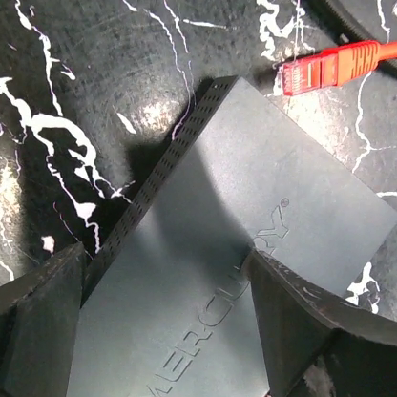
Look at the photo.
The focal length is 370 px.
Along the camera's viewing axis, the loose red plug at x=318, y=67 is 14.4 centimetres out.
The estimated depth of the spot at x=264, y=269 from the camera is 12.9 centimetres.
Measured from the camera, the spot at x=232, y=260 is 14.8 centimetres away.
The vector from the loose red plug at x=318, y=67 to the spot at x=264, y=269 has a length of 7.9 centimetres.
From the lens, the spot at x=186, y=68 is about 15.0 centimetres away.
